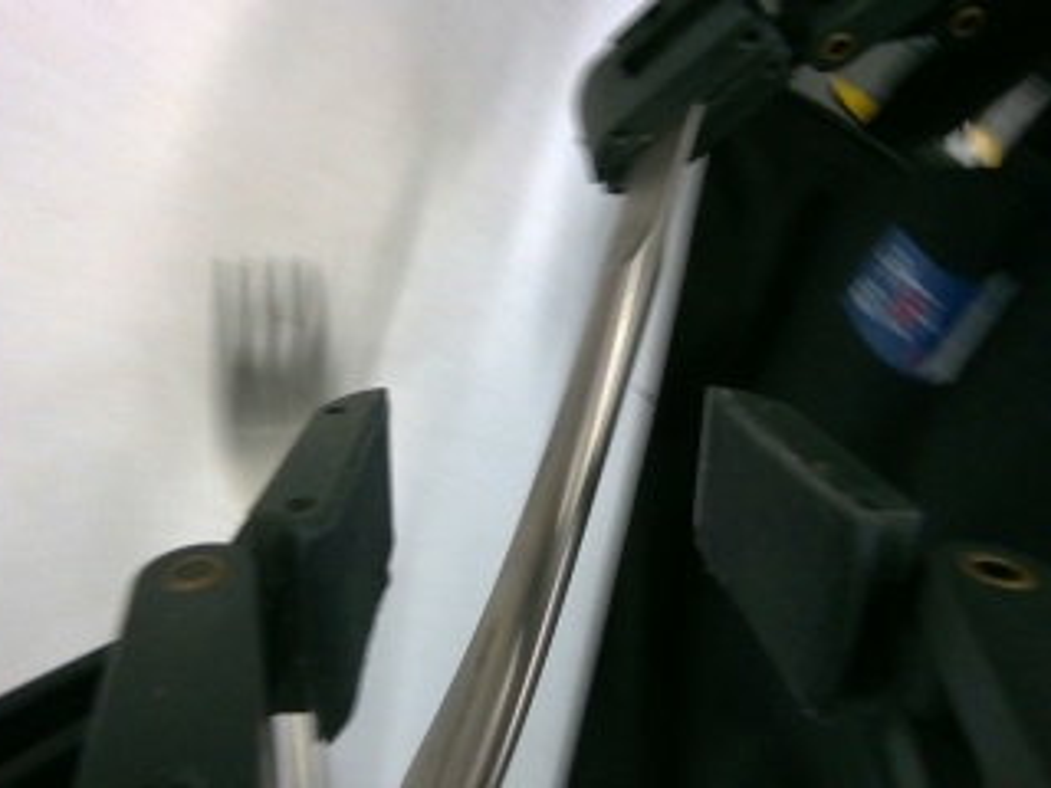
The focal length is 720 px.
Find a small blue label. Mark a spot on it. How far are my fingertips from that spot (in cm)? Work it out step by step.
Where the fingertips would meet: at (549, 442), depth: about 11.4 cm
Small blue label: at (908, 303), depth: about 25.5 cm
Ahead = object depth - fingertip depth = 25.5 - 11.4 = 14.1 cm
Right of the fingertips: about 14.1 cm
Down from the fingertips: about -4.0 cm
Distance = sqrt(ahead^2 + right^2 + down^2) = sqrt(14.1^2 + 14.1^2 + (-4.0)^2) = 20.3 cm
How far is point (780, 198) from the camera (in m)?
0.274
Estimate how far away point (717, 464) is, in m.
0.100
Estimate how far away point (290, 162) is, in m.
0.181
